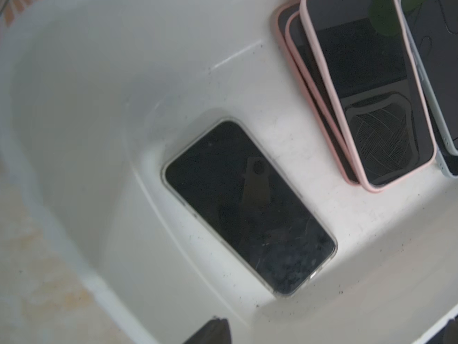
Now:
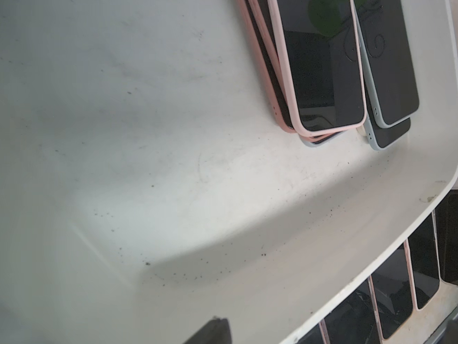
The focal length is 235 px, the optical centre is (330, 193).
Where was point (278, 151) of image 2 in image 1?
[346, 200]
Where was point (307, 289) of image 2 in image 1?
[380, 335]
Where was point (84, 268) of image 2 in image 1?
hidden
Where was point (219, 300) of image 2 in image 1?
[309, 333]
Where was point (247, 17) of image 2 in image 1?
[308, 96]
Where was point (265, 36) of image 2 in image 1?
[324, 112]
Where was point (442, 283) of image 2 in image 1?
out of view
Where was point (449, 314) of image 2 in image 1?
out of view
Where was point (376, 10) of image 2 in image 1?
[439, 33]
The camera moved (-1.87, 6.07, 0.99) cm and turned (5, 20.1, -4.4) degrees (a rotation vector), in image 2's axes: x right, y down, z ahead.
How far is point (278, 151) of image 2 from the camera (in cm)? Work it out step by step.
Match in image 1: (346, 200)
Lens distortion: small
Corrected for the turn = (346, 200) rotated by (-5, -20.1, 4.4) degrees = (260, 219)
Parallax in y = 219 - 151 = 68 px
Pixels from centre = 219 - 193 = 26 px
Depth = (focal length * move down - pixels from centre * move ahead) / parallax = (235 * 6.07 - 26 * 0.99) / 68 = (1426.45 - 25.74) / 68 = 1400.71 / 68 = 20.6 cm
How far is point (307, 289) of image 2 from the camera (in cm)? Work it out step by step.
Match in image 1: (380, 335)
Lens distortion: small, but non-square pixels can throw off triangulation
Estimated depth ~ 17.9 cm
